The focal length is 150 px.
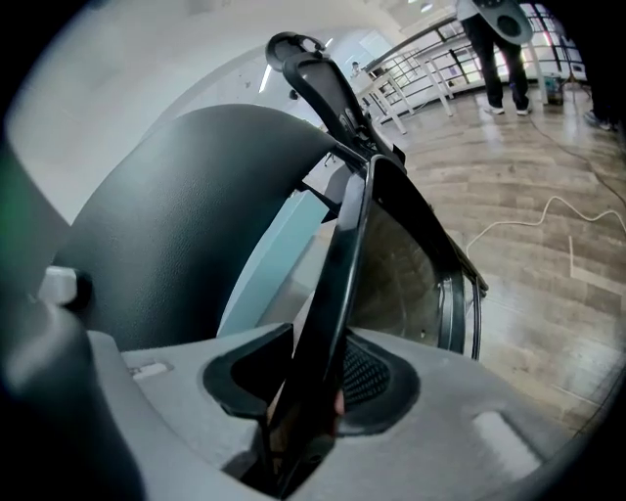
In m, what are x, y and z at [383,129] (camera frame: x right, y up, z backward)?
(1.182, 2.099, -1.984)

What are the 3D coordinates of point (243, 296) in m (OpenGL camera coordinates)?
(-0.053, -0.033, -0.100)

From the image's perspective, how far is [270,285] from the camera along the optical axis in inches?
4.25

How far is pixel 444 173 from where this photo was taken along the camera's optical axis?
78.9 centimetres

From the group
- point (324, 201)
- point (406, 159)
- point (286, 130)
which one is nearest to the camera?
point (286, 130)

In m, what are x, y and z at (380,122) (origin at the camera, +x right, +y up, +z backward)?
(1.263, 2.512, -2.207)

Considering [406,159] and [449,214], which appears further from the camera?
[406,159]

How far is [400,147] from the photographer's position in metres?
1.36

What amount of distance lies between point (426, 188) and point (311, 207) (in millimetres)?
1183

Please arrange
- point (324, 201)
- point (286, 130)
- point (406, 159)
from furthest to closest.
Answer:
point (406, 159), point (324, 201), point (286, 130)

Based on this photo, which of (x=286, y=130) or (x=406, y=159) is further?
(x=406, y=159)

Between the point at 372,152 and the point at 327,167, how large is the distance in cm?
288.6

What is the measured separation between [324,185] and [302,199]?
107.55 inches

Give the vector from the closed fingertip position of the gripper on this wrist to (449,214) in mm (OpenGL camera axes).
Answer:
(778, 262, -557)

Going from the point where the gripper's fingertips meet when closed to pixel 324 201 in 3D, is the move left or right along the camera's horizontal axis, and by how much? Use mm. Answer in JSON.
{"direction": "right", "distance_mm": 47}

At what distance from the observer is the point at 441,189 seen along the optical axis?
76.5 centimetres

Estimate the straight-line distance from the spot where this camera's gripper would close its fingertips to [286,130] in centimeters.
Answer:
21.0

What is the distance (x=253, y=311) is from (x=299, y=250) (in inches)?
2.36

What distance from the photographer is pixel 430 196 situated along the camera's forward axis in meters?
0.81

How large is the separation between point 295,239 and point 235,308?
0.07 meters

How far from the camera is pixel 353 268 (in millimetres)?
103

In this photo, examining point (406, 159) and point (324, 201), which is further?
point (406, 159)

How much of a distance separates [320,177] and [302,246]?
3.30 m

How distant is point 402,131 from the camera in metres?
1.44

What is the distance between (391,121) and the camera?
1.92 metres

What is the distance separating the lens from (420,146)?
3.669 feet
